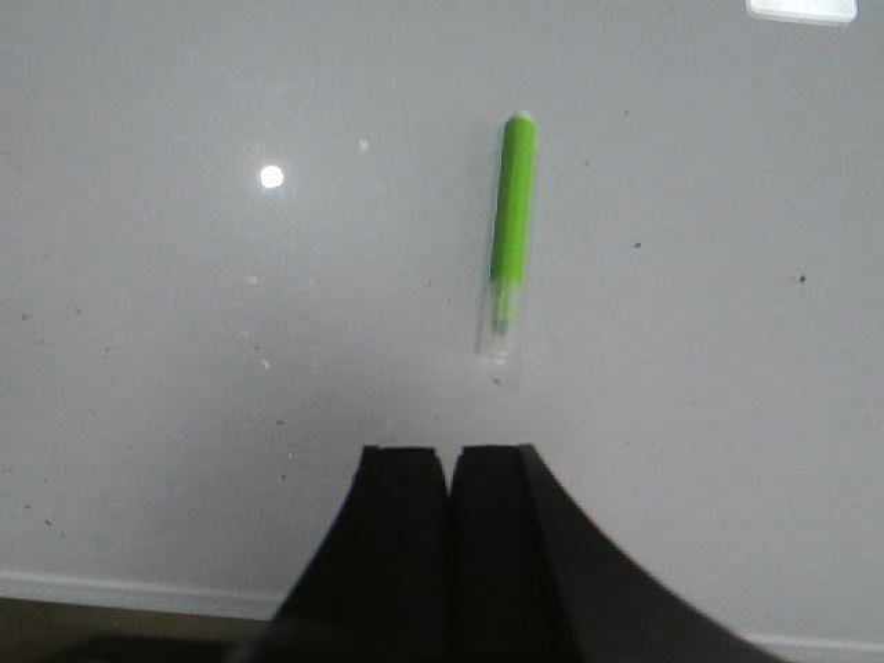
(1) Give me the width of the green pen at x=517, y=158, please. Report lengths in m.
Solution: Close to 0.016 m.
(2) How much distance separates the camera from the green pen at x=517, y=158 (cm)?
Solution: 34.7 cm from the camera.
